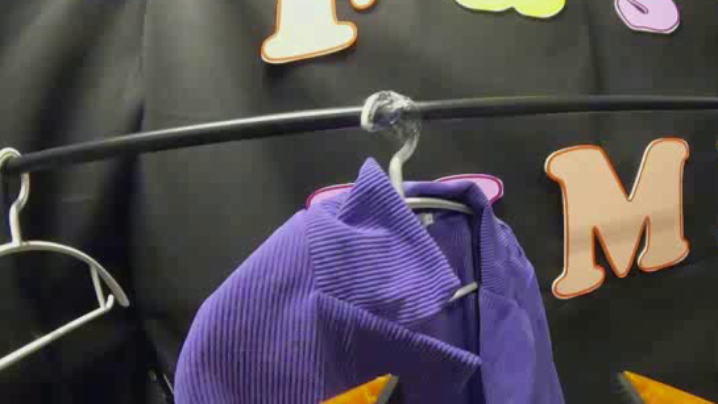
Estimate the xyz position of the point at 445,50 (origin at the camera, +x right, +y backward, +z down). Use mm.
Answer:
(131, -648, -285)

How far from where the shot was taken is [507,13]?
64.3 centimetres

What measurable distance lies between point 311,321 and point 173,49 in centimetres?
66.6

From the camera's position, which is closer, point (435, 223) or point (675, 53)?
point (435, 223)

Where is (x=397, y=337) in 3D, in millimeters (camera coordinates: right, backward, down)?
(18, -230, 87)

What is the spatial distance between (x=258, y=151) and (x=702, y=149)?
818 mm

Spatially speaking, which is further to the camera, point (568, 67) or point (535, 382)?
point (568, 67)

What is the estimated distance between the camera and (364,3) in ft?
2.128

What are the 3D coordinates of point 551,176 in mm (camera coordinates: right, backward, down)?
(307, -623, -46)

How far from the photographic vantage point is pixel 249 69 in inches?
26.49

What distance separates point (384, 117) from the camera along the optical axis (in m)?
0.302

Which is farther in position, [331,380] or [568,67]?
[568,67]

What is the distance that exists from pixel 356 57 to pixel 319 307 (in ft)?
1.797

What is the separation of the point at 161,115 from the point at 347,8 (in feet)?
1.229

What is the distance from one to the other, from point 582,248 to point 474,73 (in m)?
0.383

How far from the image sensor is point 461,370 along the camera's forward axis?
22.5 cm

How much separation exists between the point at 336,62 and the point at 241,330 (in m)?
0.565

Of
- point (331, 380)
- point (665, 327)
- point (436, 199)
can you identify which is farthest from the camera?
point (665, 327)

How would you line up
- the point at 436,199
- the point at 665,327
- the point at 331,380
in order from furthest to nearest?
the point at 665,327, the point at 436,199, the point at 331,380

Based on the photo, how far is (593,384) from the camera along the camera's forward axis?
0.624 m

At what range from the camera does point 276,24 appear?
0.670 meters

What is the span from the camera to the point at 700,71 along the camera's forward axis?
2.030 feet

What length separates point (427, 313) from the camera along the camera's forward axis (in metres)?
0.229
